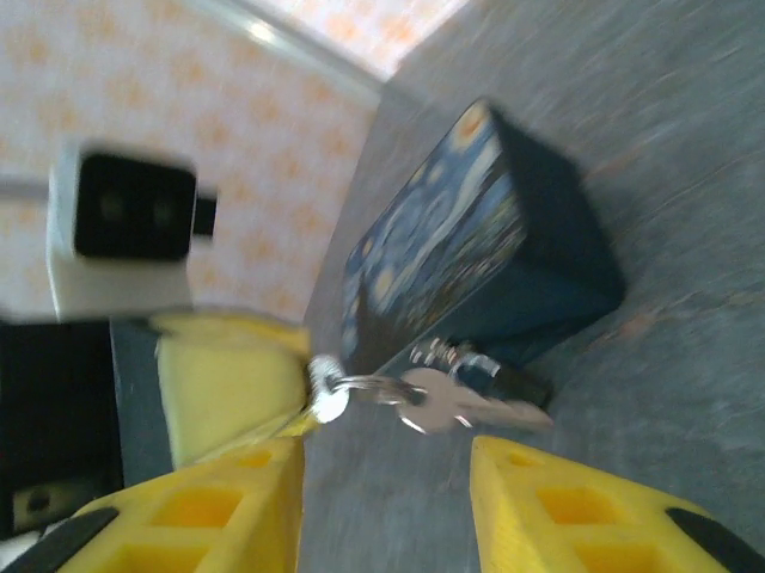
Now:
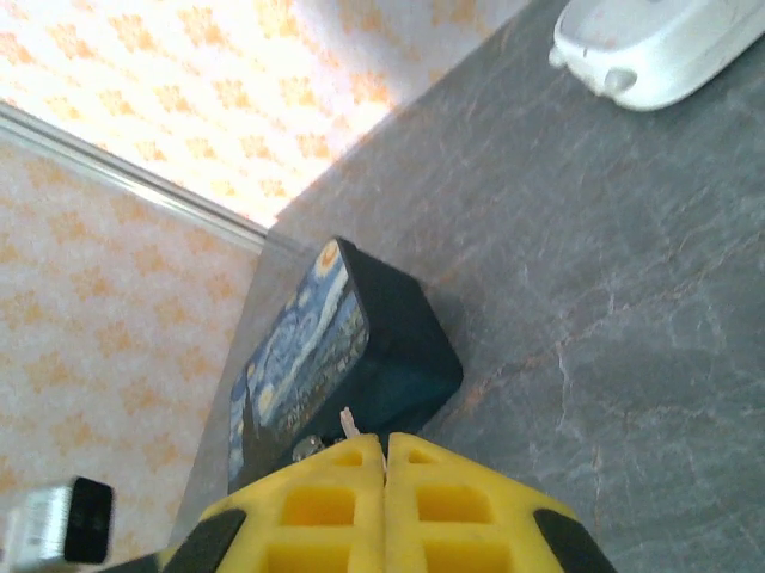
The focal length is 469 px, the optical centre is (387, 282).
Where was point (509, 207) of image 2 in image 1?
[743, 69]
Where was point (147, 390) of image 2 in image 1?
[264, 242]
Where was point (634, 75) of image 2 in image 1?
out of view
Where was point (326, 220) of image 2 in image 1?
[459, 72]
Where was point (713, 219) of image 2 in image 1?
out of view
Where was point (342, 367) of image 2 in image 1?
[482, 270]
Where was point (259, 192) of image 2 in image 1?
[382, 32]
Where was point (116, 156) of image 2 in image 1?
out of view
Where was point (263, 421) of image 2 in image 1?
[380, 309]
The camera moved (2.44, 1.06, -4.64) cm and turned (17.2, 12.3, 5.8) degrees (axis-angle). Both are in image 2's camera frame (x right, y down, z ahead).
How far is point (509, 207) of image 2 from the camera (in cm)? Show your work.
In image 1: (743, 69)
Lens distortion: small
With the camera's turn undone = (743, 69) rotated by (-17.2, -12.3, -5.8) degrees = (571, 214)
Disparity in x = 571 - 509 = 62 px
Pixels from centre = 571 - 387 = 184 px
Depth = (focal length × move right - pixels from centre × move ahead) / disparity = (469 × 2.44 - 184 × (-4.64)) / 62 = (1144.36 - (-853.76)) / 62 = 1998.12 / 62 = 32.2 cm
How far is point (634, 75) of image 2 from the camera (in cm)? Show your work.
In image 1: out of view, so can't triangulate
Depth by eye ≈ 21.8 cm
